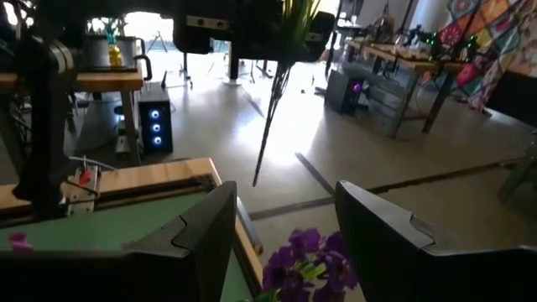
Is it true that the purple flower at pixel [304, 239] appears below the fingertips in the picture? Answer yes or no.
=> yes
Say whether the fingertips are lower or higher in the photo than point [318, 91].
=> lower
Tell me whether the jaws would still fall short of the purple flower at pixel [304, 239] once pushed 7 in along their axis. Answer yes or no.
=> no
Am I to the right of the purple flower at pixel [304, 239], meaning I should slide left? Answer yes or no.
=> no
